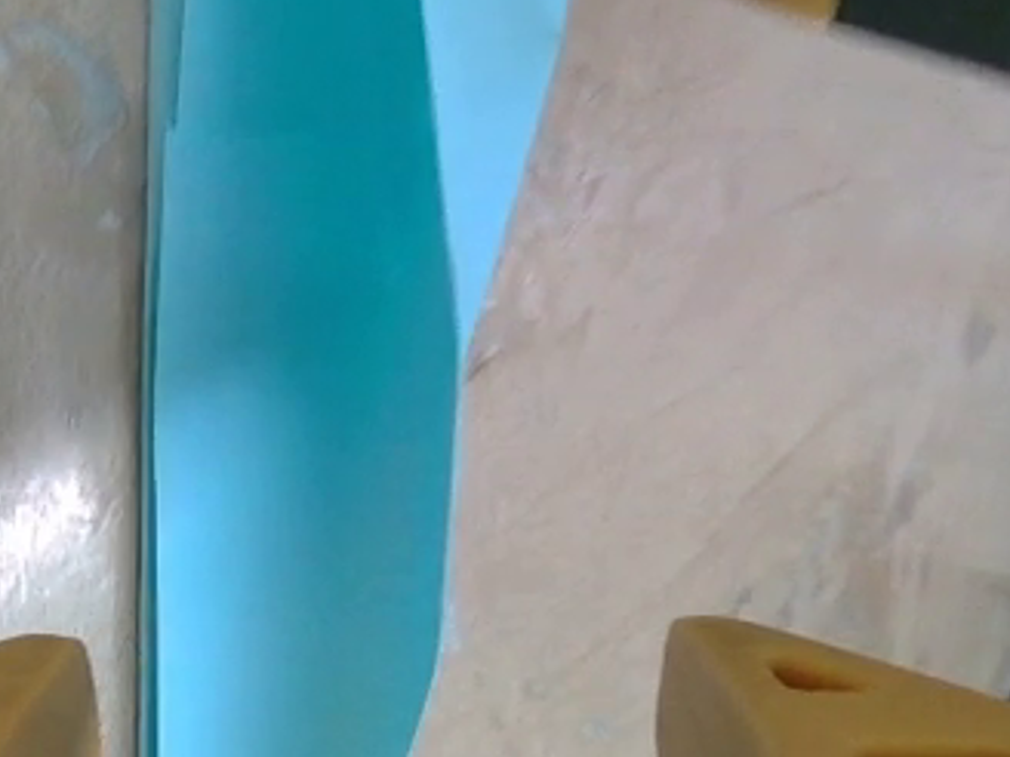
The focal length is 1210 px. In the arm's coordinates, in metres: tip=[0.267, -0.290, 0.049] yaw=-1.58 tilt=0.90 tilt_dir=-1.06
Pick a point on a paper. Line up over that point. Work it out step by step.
Paper: pixel (358, 13)
Where the gripper would land: (116, 579)
Gap right in the picture ≈ 0.024 m
Gap up in the picture ≈ 0.055 m
Picture right, in the arm's axes = (cos(yaw), sin(yaw)) = (cos(-1.58), sin(-1.58)) = (-0.009, -1.000)
Picture up, in the arm's axes = (-sin(yaw), cos(yaw)) = (1.000, -0.009)
Move = gap right × picture right + gap up × picture up = 0.024 × (-0.009, -1.000) + 0.055 × (1.000, -0.009) = (0.055, -0.024) m
Goal = tip + move = (0.267, -0.290) + (0.055, -0.024) = (0.322, -0.314) m
Distance to move = √(0.055² + (-0.024)²) = 0.060 m
Lined up to begin with (within 0.02 m)? 0.060 ≥ 0.02, so no
